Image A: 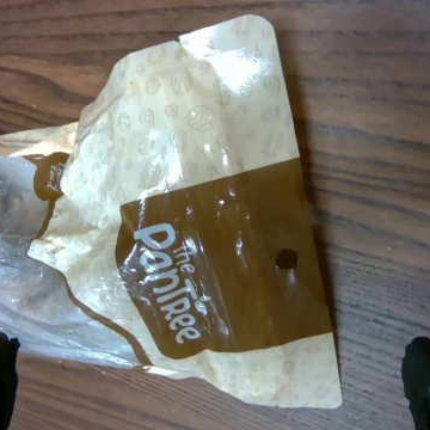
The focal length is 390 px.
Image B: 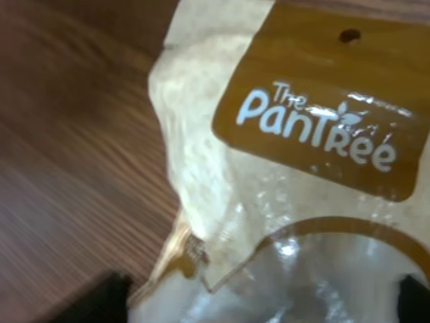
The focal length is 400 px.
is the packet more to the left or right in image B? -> Right
